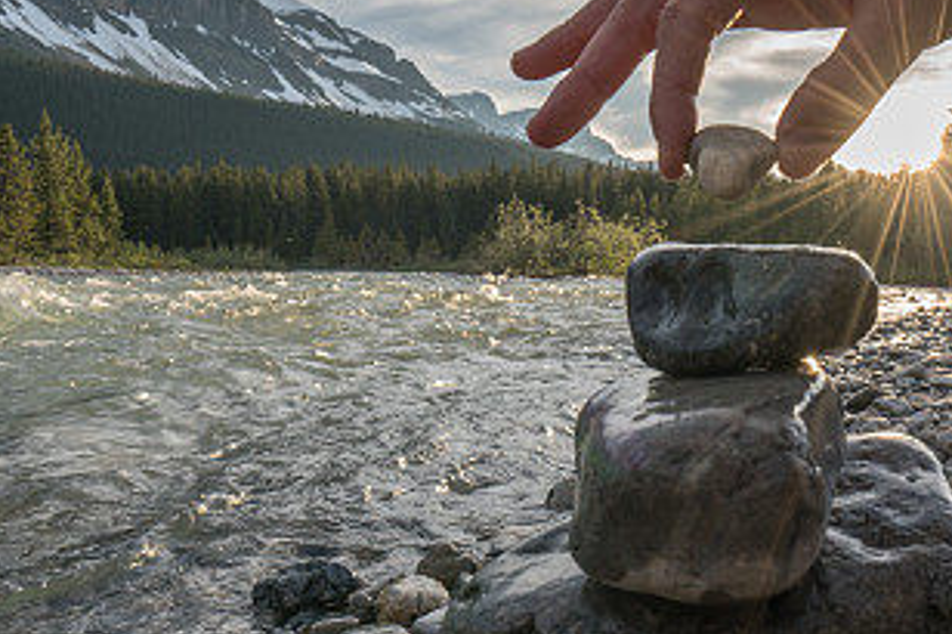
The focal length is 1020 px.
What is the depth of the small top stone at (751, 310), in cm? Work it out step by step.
Edge pixels: (625, 310), (879, 310)
Actual size ≈ 9.5 cm
Apparent size = 879 - 625 = 254 px
Depth = focal length · actual size / apparent size = 1020 · 9.5 / 254 = 38.1 cm
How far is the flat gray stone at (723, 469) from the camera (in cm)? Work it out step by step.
Edge pixels: (572, 481), (838, 481)
Actual size ≈ 7.5 cm
Apparent size = 838 - 572 = 266 px
Depth = focal length · actual size / apparent size = 1020 · 7.5 / 266 = 28.8 cm
